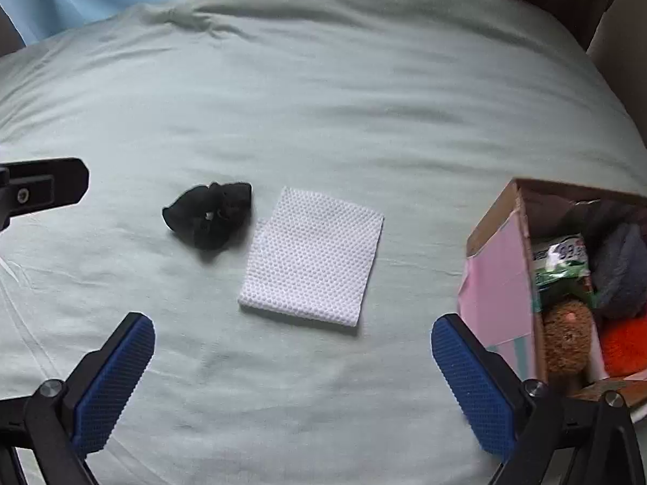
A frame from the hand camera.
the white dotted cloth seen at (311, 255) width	10 cm
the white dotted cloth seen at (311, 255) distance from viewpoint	27 cm
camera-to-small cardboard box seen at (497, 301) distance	18 cm
